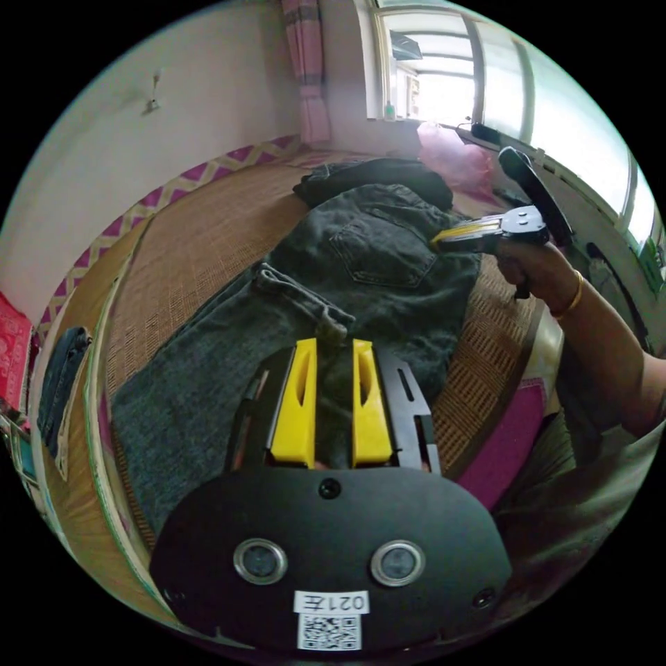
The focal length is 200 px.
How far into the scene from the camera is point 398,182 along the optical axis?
36.6cm

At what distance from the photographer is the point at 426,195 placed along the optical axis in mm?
385
